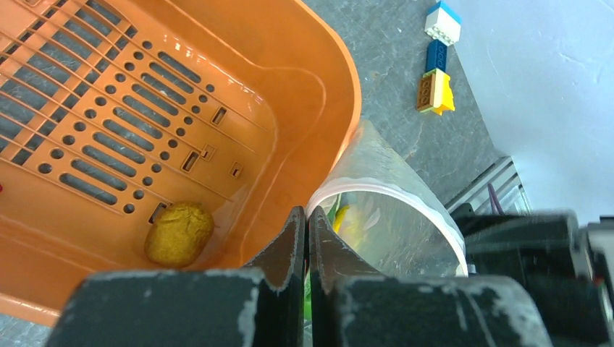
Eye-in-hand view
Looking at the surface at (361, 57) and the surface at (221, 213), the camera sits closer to the surface at (221, 213).
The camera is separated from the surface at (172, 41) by 0.34 metres.
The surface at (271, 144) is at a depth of 0.39 metres.
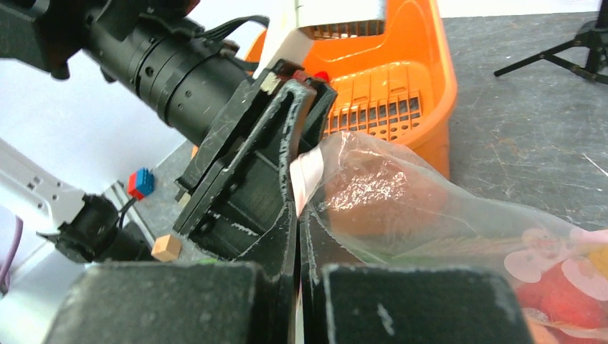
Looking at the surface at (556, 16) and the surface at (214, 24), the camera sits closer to the surface at (556, 16).
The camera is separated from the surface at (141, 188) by 0.65 metres.
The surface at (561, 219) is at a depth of 0.30 metres.
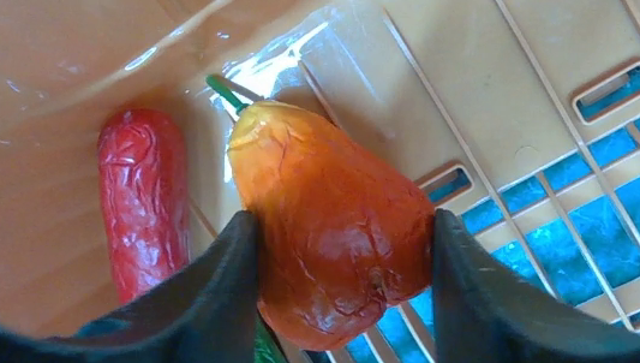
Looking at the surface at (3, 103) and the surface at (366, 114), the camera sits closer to the surface at (366, 114).
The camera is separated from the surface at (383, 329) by 0.19 metres.
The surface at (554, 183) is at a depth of 0.17 metres.
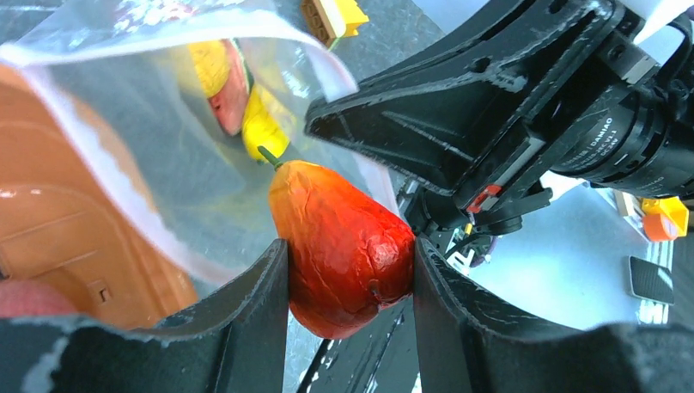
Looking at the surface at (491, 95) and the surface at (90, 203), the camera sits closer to the surface at (491, 95).
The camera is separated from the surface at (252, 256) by 0.36 metres.
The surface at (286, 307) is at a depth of 0.12 metres.
